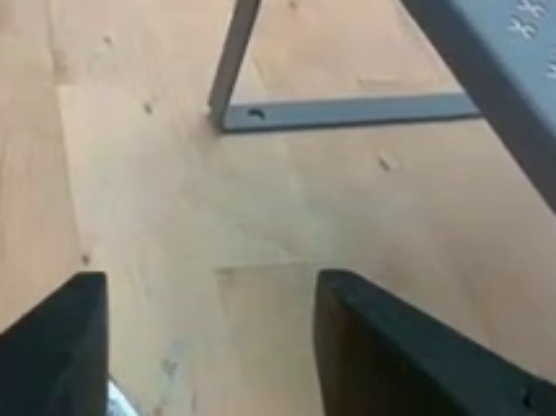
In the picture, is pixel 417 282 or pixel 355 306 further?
pixel 417 282

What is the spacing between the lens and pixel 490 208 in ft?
1.189

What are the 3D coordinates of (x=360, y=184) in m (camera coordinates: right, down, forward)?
(0.032, -0.010, 0.351)

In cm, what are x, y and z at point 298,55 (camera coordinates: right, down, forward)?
(0.8, -7.2, 39.9)

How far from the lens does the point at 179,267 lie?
297mm

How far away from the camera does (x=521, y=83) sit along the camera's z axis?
18.2cm

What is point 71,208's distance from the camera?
30.1cm

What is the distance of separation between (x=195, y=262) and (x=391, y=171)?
10.3 cm

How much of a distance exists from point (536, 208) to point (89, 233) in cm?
18.8

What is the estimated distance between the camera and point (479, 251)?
343 mm

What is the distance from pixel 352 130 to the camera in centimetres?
37.3

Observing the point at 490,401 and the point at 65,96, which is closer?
the point at 490,401

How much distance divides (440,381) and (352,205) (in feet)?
0.869

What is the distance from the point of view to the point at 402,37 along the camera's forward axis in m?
0.432

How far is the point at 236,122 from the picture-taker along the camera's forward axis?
1.154ft

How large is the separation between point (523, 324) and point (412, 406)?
256mm

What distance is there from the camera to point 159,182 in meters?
0.322

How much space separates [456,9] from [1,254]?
169 mm

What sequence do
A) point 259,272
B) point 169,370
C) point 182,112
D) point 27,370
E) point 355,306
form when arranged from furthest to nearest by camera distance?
point 182,112 > point 259,272 > point 169,370 > point 355,306 > point 27,370

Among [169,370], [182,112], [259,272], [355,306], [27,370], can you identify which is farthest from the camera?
[182,112]

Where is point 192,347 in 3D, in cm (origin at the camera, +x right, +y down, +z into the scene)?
(-2.9, 4.6, 27.7)

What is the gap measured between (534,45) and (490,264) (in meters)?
0.160

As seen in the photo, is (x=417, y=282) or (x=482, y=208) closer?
(x=417, y=282)
